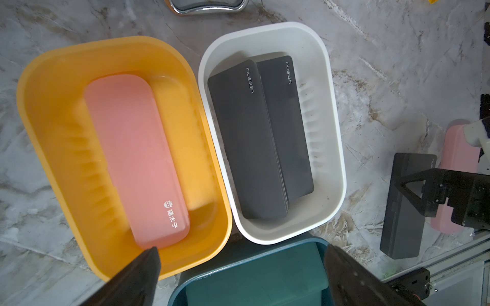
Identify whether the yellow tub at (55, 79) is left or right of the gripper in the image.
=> left
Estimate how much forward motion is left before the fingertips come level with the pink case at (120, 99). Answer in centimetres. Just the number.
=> 15.4
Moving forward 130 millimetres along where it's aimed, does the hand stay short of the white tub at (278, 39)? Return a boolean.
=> true
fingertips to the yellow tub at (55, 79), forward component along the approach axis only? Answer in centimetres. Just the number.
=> 12.6
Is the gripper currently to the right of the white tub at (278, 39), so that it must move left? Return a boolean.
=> false
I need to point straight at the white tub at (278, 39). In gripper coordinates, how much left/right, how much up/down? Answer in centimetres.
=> 4.4 right / 11.5 up
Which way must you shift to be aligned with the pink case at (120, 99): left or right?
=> left
